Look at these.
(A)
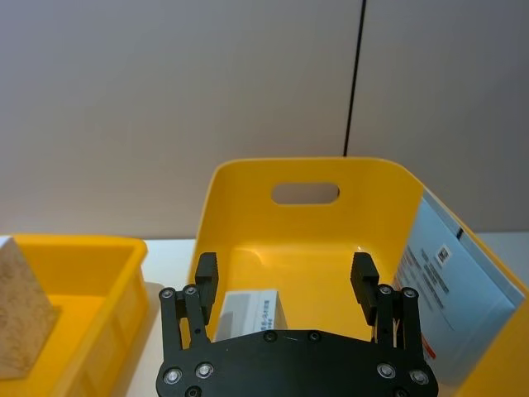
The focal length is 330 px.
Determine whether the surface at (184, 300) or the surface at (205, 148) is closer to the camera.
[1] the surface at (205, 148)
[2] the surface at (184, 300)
[2] the surface at (184, 300)
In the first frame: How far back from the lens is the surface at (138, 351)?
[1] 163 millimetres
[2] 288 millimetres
[2] 288 millimetres
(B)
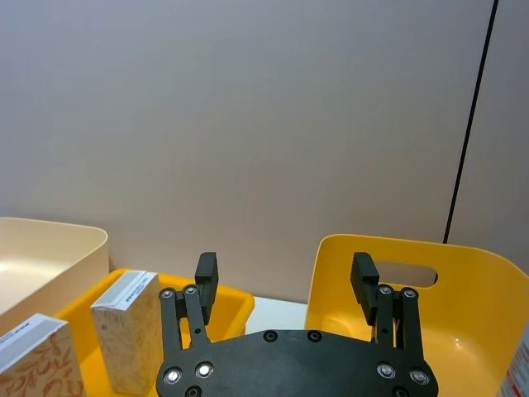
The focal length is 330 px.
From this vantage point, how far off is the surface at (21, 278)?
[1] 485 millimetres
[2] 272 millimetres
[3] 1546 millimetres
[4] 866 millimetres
[1] 485 millimetres
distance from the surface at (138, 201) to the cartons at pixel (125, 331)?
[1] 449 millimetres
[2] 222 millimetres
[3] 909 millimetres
[2] 222 millimetres
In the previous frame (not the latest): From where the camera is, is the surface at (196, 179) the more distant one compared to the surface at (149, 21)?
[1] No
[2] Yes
[2] Yes
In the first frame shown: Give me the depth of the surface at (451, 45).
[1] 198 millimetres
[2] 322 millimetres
[2] 322 millimetres
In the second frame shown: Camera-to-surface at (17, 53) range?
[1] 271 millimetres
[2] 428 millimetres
[2] 428 millimetres
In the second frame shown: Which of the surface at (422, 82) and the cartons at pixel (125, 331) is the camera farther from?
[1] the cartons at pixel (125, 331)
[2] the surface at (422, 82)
[2] the surface at (422, 82)
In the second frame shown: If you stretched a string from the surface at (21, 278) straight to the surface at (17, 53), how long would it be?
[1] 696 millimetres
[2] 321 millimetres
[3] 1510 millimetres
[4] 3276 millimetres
[2] 321 millimetres
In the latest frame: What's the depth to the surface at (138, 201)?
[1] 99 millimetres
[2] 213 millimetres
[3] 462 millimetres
[3] 462 millimetres
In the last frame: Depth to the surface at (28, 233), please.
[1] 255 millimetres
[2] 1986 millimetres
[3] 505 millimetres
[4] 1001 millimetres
[3] 505 millimetres
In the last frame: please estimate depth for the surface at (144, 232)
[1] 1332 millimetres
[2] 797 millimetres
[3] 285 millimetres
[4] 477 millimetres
[4] 477 millimetres
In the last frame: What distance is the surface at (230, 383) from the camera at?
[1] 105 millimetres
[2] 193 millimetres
[1] 105 millimetres
